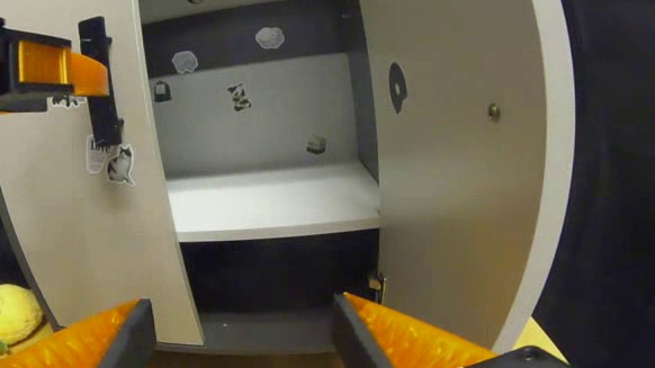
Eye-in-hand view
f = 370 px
Report the depth value at the shelves at x=275, y=202. Measure in mm. -> 488 millimetres.
What depth does the camera see point x=240, y=123 at in mm? -> 631 millimetres.
need distance point x=281, y=163 to the shelves at x=275, y=202
Measure in mm. -> 188 millimetres.
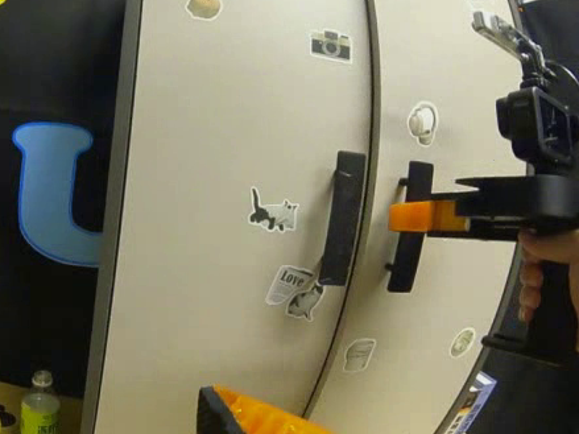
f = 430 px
Report the depth value at point x=318, y=350. Measure in mm. -> 488 millimetres.
What depth does the camera see the shoe cabinet at x=226, y=244 at in mm? -> 434 millimetres.
need distance point x=216, y=273 to the shoe cabinet at x=226, y=244
Measure in mm. -> 36 millimetres.
